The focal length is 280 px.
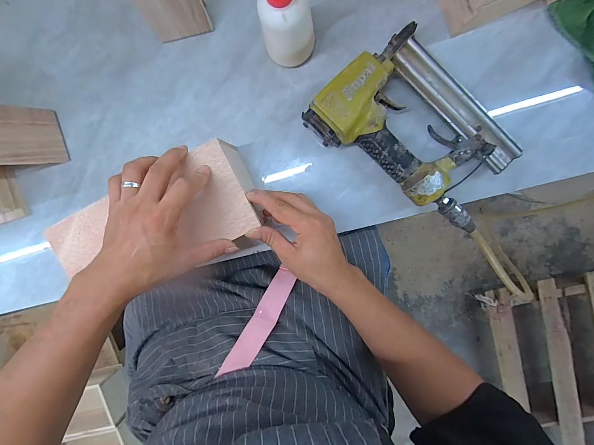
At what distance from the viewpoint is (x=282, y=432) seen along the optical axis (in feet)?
0.681

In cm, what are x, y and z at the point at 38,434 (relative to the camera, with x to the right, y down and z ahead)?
(-22.8, 18.7, 24.7)

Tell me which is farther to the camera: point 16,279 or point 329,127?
point 16,279

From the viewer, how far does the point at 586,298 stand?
3.309ft

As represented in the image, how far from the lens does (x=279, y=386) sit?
31.1 centimetres

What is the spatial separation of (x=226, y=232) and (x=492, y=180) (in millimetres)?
356

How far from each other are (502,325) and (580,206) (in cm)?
53.5

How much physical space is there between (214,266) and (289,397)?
232 mm

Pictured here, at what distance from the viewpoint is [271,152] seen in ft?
1.308

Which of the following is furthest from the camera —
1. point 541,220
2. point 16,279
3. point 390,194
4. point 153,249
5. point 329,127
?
point 541,220

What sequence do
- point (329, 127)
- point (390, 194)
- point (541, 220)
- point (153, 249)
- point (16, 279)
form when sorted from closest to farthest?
1. point (153, 249)
2. point (329, 127)
3. point (390, 194)
4. point (16, 279)
5. point (541, 220)

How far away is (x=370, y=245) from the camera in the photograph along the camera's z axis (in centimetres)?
39.2

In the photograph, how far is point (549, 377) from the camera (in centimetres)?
102.9

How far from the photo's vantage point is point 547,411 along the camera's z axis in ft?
3.422

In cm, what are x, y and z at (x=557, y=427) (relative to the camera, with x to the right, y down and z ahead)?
(96.1, 75.4, 103.3)

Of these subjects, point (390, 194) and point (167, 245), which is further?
point (390, 194)

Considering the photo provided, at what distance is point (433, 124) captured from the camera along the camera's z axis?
1.226ft

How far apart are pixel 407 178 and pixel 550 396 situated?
1.260m

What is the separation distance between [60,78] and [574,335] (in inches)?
65.86

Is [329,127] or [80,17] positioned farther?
[80,17]

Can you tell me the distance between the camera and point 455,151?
0.351 metres

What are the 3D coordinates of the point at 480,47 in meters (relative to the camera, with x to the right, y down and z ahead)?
(0.236, -0.225, 0.361)

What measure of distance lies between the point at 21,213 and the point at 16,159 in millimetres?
105
